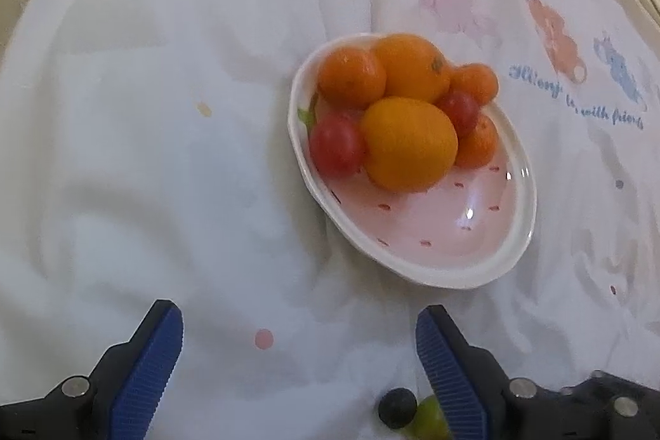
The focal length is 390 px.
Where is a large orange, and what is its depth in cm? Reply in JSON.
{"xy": [410, 139], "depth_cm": 21.2}
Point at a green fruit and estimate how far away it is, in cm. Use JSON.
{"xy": [431, 428], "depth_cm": 18.1}
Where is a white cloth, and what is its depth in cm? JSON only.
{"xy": [135, 174], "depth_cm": 18.8}
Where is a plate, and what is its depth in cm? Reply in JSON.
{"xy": [459, 233], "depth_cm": 25.7}
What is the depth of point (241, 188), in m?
0.21
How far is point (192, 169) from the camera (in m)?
0.20
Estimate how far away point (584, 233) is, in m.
0.28
